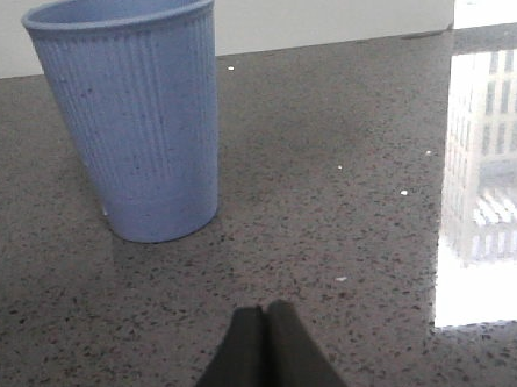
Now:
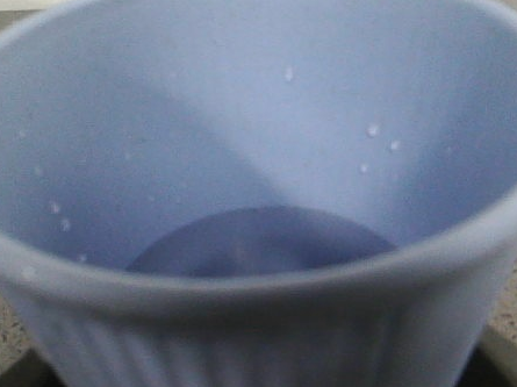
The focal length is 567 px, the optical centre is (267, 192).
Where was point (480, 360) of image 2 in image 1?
on the gripper
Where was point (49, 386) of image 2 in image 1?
on the gripper
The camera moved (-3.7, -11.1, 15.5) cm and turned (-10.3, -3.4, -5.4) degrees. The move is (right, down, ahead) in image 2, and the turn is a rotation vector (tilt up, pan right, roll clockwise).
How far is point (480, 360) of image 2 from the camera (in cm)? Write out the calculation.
In image 1: it moves with the camera, so can't triangulate
Depth by eye: about 9.0 cm
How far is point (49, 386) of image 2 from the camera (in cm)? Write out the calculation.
In image 1: it moves with the camera, so can't triangulate
Depth by eye: about 8.6 cm
